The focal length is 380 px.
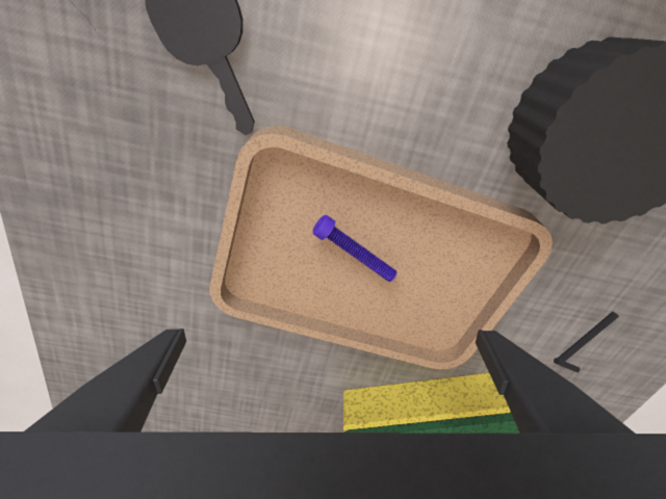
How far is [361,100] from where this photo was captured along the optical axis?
12.8cm

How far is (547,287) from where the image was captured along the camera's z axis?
0.552 feet

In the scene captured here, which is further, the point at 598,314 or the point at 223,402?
the point at 223,402

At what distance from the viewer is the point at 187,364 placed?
0.655ft

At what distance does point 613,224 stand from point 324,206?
0.116m

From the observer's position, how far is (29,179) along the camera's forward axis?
0.477 ft

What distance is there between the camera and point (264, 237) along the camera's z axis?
15.4 cm

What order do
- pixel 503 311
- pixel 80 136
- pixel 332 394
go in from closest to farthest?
pixel 80 136
pixel 503 311
pixel 332 394

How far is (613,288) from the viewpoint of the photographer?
0.168 m

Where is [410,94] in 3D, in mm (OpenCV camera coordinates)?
(26, -52, 126)

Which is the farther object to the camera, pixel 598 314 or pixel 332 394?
pixel 332 394

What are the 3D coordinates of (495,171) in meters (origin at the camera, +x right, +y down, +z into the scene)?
(0.061, -0.029, 0.140)

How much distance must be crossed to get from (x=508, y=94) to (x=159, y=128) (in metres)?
0.121

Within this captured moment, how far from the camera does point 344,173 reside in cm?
13.8

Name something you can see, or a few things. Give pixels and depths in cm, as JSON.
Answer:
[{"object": "cap", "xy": [596, 130], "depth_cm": 10.7}, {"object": "bolt", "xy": [352, 247], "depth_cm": 14.7}, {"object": "tray", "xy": [394, 225], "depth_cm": 14.9}, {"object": "hex key", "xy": [583, 342], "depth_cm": 18.2}]

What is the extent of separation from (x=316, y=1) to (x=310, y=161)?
49mm

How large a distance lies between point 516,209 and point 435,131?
4.5cm

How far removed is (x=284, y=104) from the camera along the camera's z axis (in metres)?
0.129
